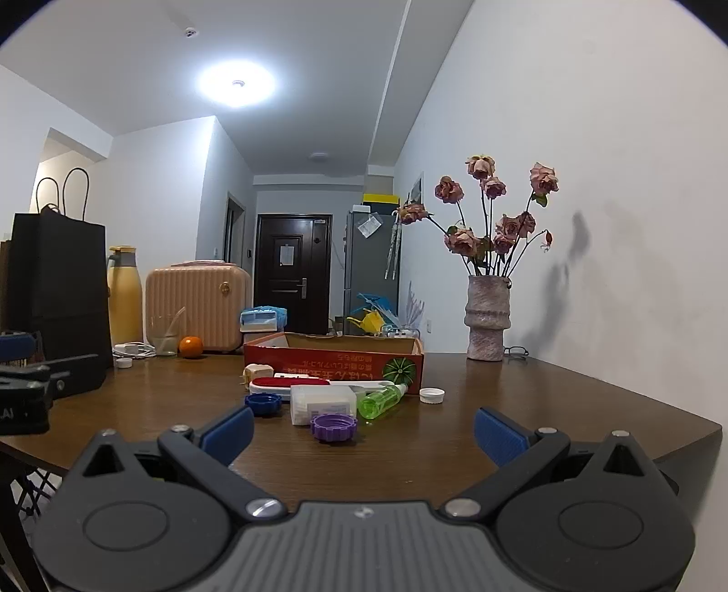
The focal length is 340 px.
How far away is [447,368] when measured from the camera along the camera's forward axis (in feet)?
2.652

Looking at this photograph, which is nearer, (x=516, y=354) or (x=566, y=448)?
(x=566, y=448)

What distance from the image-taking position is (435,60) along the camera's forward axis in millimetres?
1763

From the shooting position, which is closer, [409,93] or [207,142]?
[409,93]

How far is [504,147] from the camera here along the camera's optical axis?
1128 mm

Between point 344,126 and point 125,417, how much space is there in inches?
142.93

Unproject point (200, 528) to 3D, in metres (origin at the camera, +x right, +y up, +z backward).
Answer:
(-0.029, -0.035, -0.046)

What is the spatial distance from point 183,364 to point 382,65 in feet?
8.449

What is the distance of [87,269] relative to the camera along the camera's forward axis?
0.518 metres

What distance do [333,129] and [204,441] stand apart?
3858 mm

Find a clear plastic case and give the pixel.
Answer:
(323,403)

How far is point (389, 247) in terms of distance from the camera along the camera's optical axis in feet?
11.364

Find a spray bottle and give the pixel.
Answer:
(380, 400)

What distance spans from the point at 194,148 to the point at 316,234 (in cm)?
258.5

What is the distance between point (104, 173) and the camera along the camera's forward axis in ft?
8.552

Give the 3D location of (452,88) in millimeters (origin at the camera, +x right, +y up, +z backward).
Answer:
(534, 1467, -1644)

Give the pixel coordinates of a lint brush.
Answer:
(290, 386)

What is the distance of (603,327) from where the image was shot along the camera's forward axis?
66.8cm

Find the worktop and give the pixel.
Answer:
[568,409]

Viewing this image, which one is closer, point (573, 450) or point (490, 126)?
point (573, 450)

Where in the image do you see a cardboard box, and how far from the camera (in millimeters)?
(335, 355), 584 millimeters

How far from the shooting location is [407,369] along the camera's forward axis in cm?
57.7
